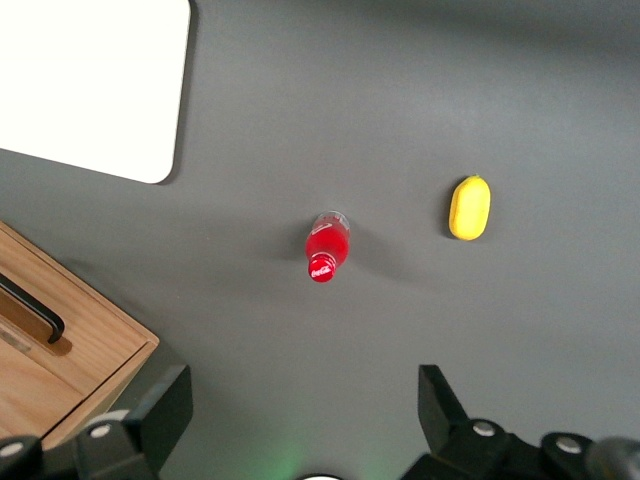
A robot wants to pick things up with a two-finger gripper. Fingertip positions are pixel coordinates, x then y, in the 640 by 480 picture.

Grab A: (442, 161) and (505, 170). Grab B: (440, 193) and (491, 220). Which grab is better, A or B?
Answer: B

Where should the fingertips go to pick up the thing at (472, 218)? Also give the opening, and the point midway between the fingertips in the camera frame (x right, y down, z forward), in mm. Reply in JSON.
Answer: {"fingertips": [[435, 205], [496, 208]], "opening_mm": 84, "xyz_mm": [193, -46, 526]}

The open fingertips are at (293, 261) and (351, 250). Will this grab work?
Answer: Yes

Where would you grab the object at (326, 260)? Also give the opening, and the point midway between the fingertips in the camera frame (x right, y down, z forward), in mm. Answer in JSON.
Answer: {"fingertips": [[291, 260], [353, 251]], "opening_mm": 68, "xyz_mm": [-3, 17, 417]}

